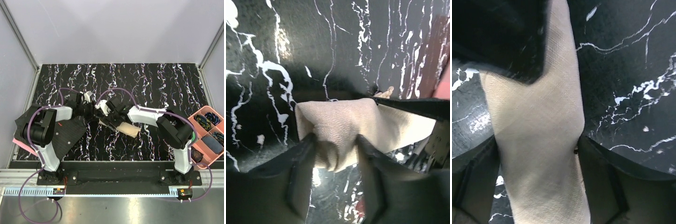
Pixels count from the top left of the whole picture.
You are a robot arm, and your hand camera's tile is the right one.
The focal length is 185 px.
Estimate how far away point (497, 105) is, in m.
0.119
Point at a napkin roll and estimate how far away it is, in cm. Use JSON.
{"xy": [540, 139], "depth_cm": 11.9}
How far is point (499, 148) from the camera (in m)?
0.127
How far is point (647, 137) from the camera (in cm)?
15.8
